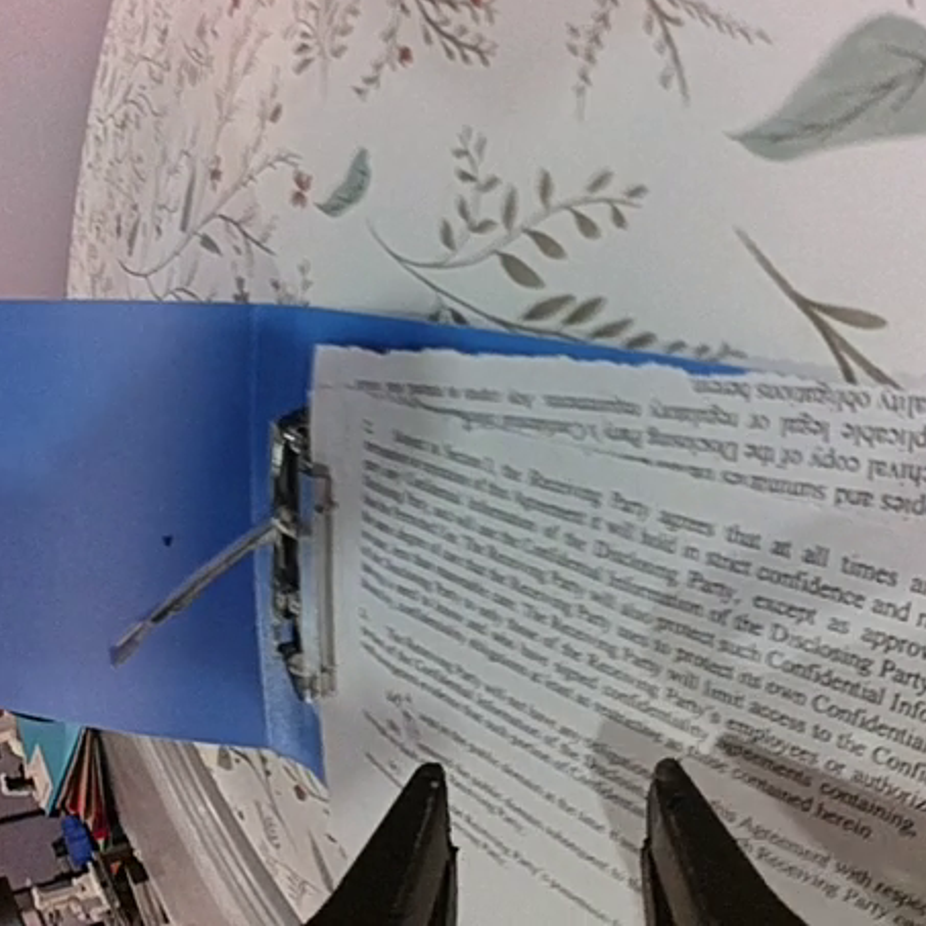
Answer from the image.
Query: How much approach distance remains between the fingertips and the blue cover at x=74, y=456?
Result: roughly 10.5 cm
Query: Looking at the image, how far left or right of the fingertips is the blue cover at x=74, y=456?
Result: left by 14.8 cm
